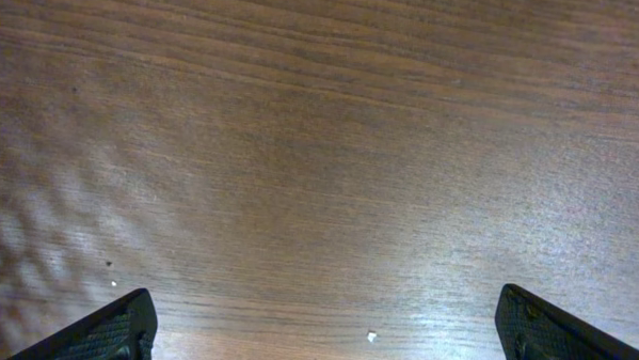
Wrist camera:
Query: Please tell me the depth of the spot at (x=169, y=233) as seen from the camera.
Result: 206mm
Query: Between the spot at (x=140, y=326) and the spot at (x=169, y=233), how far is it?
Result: 125mm
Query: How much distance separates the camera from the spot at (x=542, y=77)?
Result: 162mm
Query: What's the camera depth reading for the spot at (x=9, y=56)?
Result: 168mm
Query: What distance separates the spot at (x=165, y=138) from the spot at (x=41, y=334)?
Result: 186mm
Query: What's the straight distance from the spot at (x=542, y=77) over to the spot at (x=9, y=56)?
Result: 254mm
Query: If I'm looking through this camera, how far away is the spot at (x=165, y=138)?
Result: 182mm
